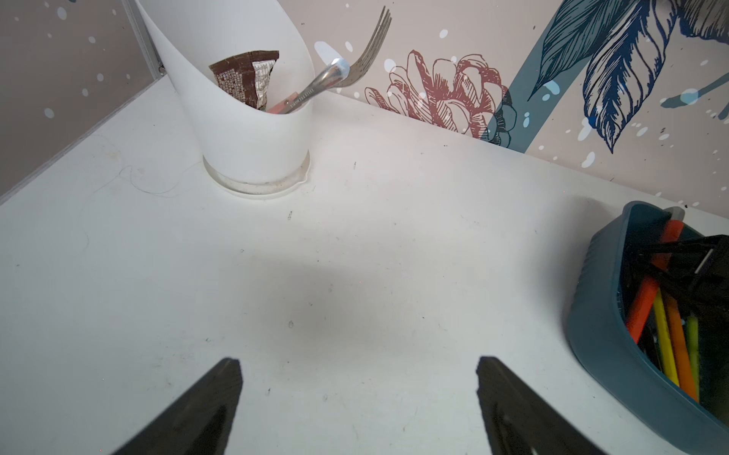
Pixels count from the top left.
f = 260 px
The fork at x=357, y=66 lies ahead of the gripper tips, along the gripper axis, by 20.1 cm.
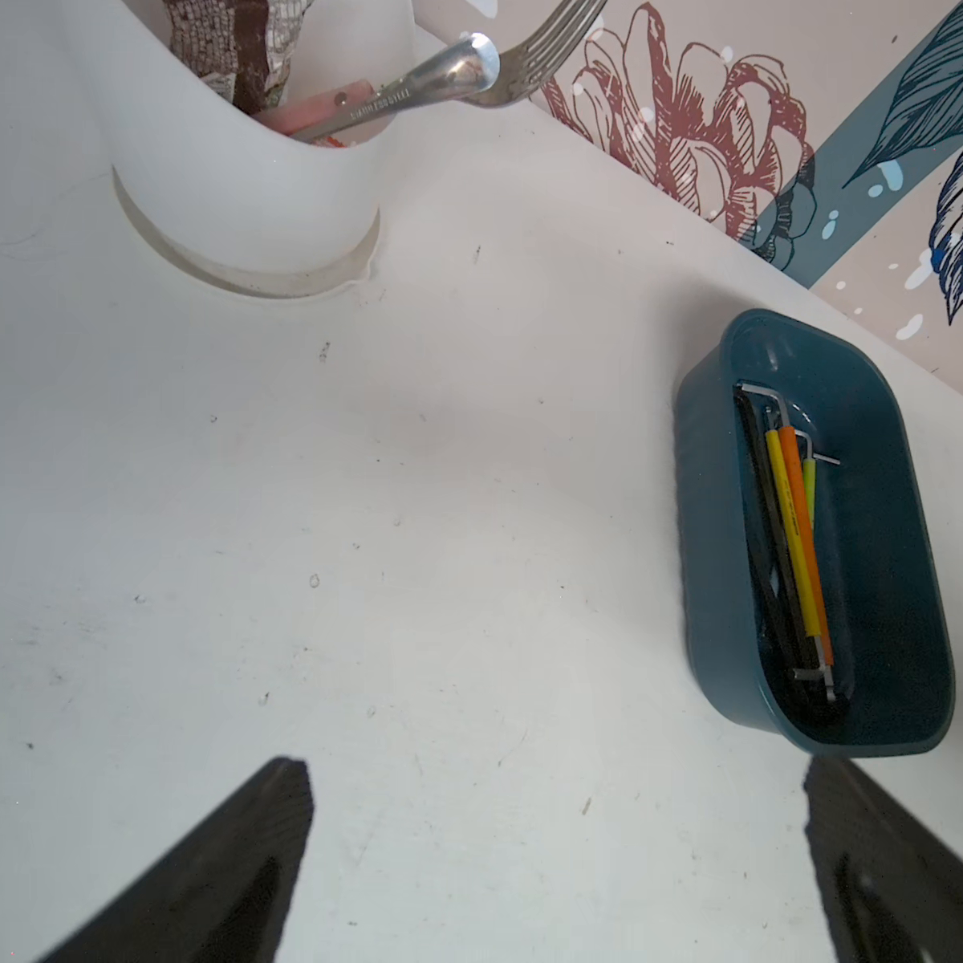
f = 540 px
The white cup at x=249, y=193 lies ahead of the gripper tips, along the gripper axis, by 16.1 cm.
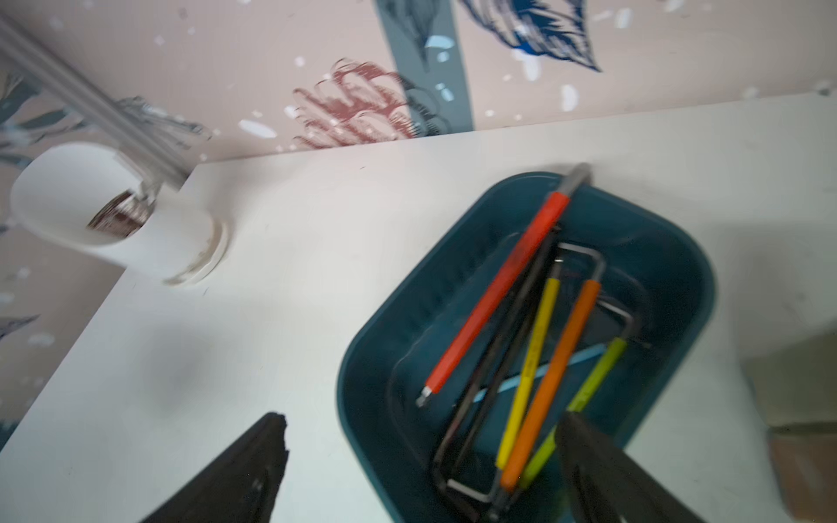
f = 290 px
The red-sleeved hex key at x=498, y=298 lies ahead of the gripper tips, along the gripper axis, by 13.5 cm.
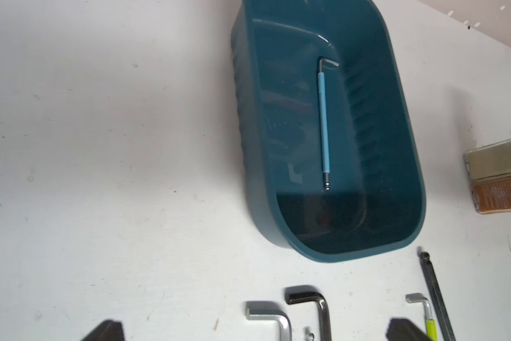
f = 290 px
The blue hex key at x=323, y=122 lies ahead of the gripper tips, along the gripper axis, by 23.6 cm.
